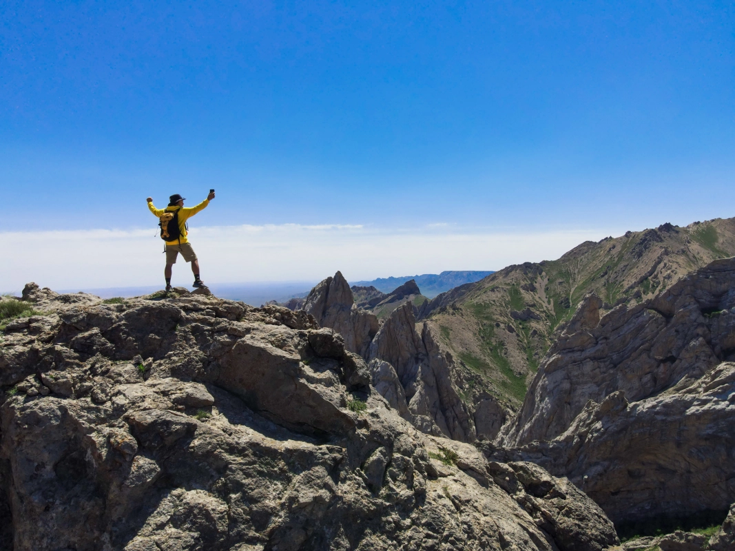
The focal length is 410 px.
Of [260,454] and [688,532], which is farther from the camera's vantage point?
[688,532]

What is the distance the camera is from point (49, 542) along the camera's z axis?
27.9 ft

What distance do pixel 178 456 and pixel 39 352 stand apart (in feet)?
15.4

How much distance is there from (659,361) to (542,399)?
42.6 feet

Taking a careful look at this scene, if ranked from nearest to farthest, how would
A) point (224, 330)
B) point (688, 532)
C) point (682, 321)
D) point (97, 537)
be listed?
point (97, 537) → point (224, 330) → point (688, 532) → point (682, 321)

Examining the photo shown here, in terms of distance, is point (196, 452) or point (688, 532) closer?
point (196, 452)

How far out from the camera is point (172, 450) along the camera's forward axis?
972 centimetres

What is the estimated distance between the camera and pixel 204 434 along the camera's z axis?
10156 mm

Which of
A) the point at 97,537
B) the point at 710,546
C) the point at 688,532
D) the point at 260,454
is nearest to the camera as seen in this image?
the point at 97,537

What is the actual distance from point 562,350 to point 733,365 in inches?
950

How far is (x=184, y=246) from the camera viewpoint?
1515cm

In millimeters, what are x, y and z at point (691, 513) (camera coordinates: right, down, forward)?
(19846, 14558, 25203)

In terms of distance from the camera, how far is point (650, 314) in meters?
47.5

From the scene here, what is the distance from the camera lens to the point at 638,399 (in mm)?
41094

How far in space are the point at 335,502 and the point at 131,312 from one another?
7967 millimetres

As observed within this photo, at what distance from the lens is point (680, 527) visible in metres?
24.2

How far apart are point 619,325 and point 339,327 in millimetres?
42551

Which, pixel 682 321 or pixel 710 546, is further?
pixel 682 321

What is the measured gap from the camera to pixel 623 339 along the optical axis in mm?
47969

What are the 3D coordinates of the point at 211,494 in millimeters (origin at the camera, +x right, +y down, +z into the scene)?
(-3567, 4989, 9398)

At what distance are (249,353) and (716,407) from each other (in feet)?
96.4

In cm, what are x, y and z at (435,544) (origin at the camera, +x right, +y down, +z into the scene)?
(185, 739, 1131)

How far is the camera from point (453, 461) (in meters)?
16.0
